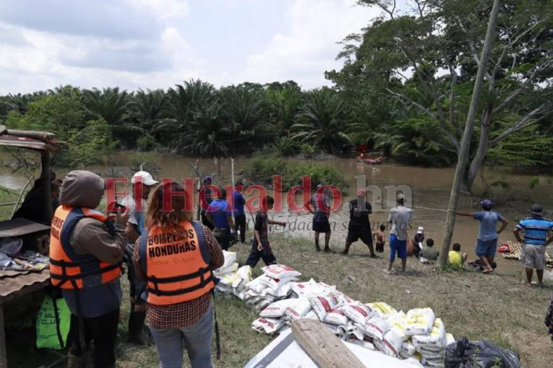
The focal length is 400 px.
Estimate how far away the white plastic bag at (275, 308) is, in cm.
441.8
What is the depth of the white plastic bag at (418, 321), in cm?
399.2
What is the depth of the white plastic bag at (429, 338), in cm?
385.0
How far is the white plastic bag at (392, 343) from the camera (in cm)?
389.5
